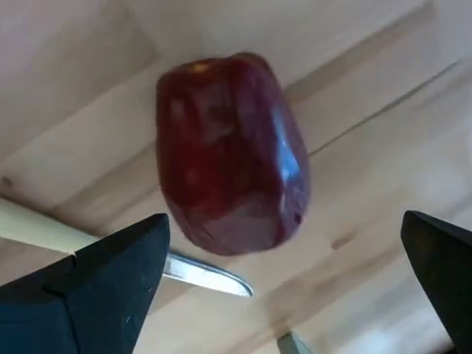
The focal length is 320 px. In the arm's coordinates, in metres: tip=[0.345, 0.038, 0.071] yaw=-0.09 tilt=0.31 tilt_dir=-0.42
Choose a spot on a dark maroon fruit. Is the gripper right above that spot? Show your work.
Dark maroon fruit: pixel (231, 151)
Going straight down, the gripper lands at: (280, 207)
Error right in the picture: about -0.016 m
Error up in the picture: about 0.023 m
Picture right, in the arm's axes = (cos(yaw), sin(yaw)) = (cos(-0.09), sin(-0.09)) = (0.996, -0.090)
Picture up, in the arm's axes = (-sin(yaw), cos(yaw)) = (0.090, 0.996)
Move = error right * picture right + error up * picture up = -0.016 * (0.996, -0.090) + 0.023 * (0.090, 0.996) = (-0.014, 0.024) m
Goal = tip + move = (0.345, 0.038) + (-0.014, 0.024) = (0.331, 0.062) m
Distance to move = sqrt((-0.014)^2 + 0.024^2) = 0.028 m
Lined up (within 0.02 m)? 0.028 >= 0.02, so no
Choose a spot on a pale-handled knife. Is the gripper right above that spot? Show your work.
Pale-handled knife: pixel (10, 221)
Going straight down, the gripper lands at: (280, 207)
Error right in the picture: about -0.116 m
Error up in the picture: about -0.021 m
Picture right, in the arm's axes = (cos(yaw), sin(yaw)) = (cos(-0.09), sin(-0.09)) = (0.996, -0.090)
Picture up, in the arm's axes = (-sin(yaw), cos(yaw)) = (0.090, 0.996)
Move = error right * picture right + error up * picture up = -0.116 * (0.996, -0.090) + (-0.021) * (0.090, 0.996) = (-0.117, -0.010) m
Goal = tip + move = (0.345, 0.038) + (-0.117, -0.010) = (0.228, 0.028) m
Distance to move = sqrt((-0.117)^2 + (-0.010)^2) = 0.117 m
Lined up (within 0.02 m)? 0.117 >= 0.02, so no
